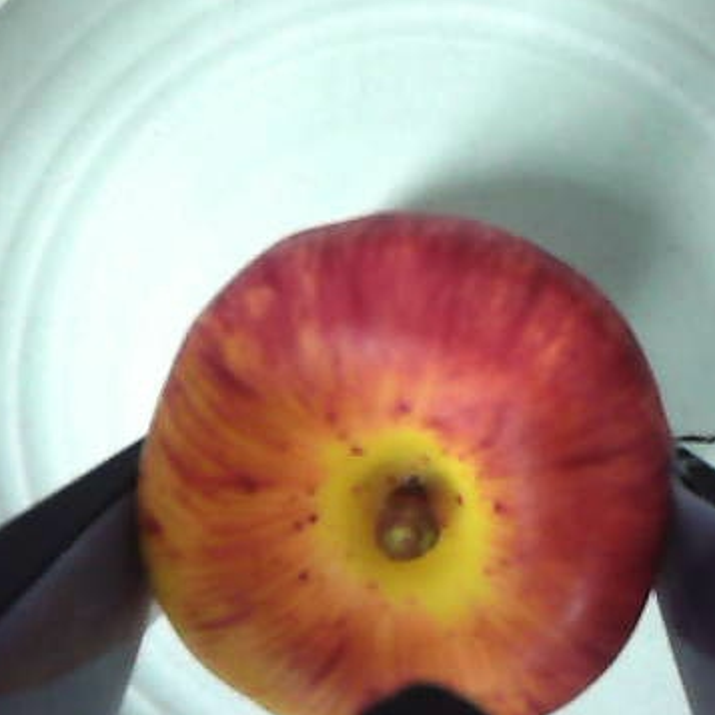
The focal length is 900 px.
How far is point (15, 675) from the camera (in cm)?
8.7
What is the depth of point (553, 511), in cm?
9.8
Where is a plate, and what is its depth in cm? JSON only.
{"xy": [525, 23], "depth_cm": 15.8}
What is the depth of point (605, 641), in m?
0.102
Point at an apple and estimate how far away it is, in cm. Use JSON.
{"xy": [405, 459], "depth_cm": 9.8}
